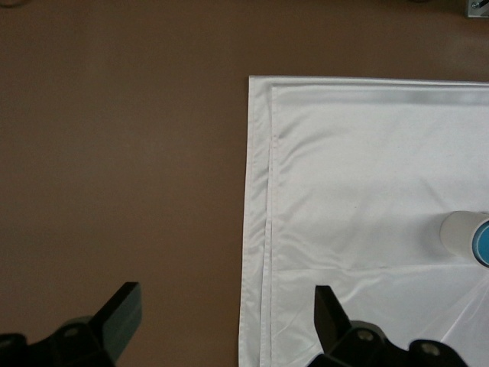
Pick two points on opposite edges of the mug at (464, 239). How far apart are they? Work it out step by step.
Actual size ≈ 8.7 cm
Opposite edges: (464, 211), (464, 258)
Apparent size = 258 − 211 = 47 px
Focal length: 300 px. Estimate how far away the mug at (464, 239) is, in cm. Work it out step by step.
Depth = focal length × actual size ÷ apparent size = 300 × 8.7 ÷ 47 = 55.5 cm
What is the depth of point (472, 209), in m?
0.569
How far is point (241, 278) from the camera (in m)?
0.577
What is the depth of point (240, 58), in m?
0.551
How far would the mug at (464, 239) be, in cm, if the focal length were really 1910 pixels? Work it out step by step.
Depth = focal length × actual size ÷ apparent size = 1910 × 8.7 ÷ 47 = 353.6 cm
